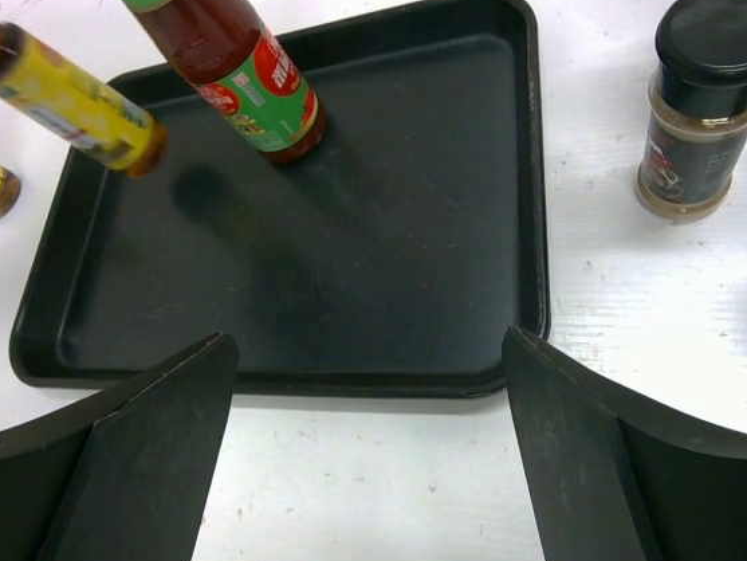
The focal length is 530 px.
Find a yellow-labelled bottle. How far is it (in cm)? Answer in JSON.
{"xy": [10, 61], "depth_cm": 26.3}
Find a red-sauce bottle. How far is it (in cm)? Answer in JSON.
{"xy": [203, 24], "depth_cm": 24.9}
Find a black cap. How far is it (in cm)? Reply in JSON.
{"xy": [734, 31], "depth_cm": 16.2}
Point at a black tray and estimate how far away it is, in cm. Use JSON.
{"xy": [370, 269], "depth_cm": 29.7}
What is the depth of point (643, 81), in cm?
28.2
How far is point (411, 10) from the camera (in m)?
0.324
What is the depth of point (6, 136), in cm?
47.6
